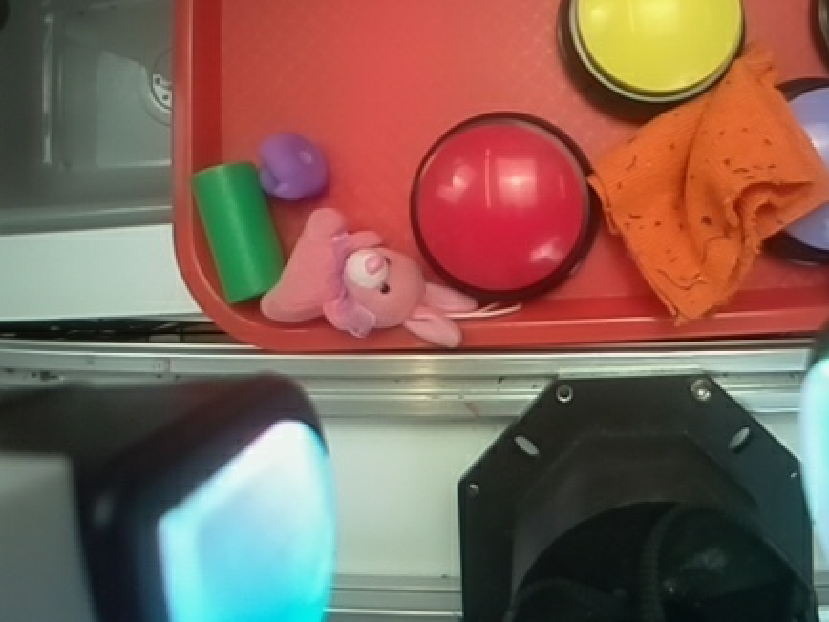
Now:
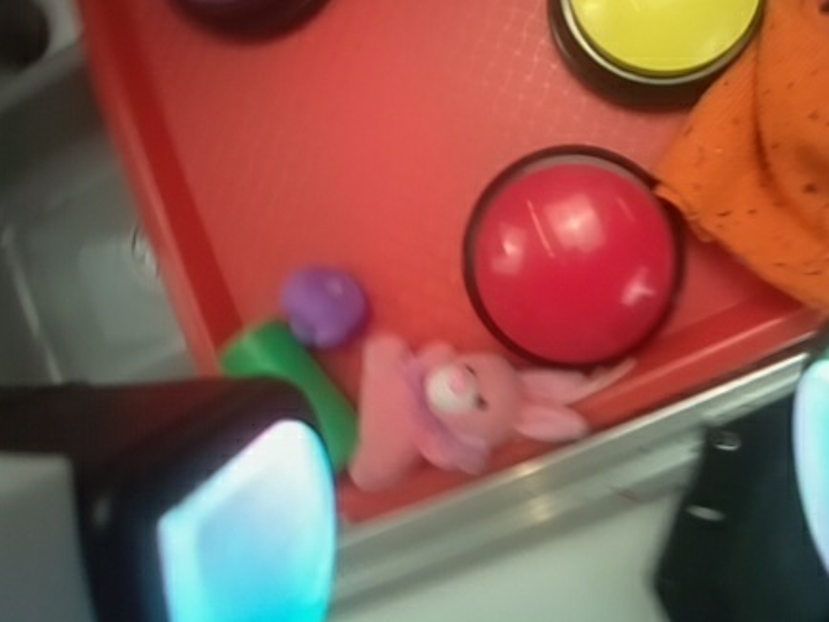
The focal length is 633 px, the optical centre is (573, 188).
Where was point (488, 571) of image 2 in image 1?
[341, 430]
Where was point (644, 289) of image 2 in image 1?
[550, 253]
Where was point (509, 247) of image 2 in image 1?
[457, 179]
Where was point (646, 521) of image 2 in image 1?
[479, 436]
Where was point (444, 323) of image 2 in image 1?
[382, 220]
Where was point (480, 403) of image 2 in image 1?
[384, 288]
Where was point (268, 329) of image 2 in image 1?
[241, 169]
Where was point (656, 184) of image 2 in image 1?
[590, 172]
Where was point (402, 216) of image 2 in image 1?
[381, 123]
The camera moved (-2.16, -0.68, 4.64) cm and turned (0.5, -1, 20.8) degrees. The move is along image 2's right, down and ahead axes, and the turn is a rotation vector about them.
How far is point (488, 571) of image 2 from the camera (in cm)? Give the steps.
In image 1: (341, 430)
Lens distortion: too large to triangulate
Depth by eye ≈ 24.3 cm
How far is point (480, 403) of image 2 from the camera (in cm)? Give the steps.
In image 1: (384, 288)
Lens distortion: small
Corrected for the turn = (384, 288) rotated by (-0.5, 1, -20.8) degrees = (444, 352)
Disparity in y = 352 - 403 = -51 px
Pixels from centre = 352 - 188 = 164 px
Depth = (focal length * move down - pixels from centre * move ahead) / disparity = (633 * (-0.68) - 164 * 4.64) / (-51) = (-430.44 - 760.96) / (-51) = -1191.4 / (-51) = 23.4 cm
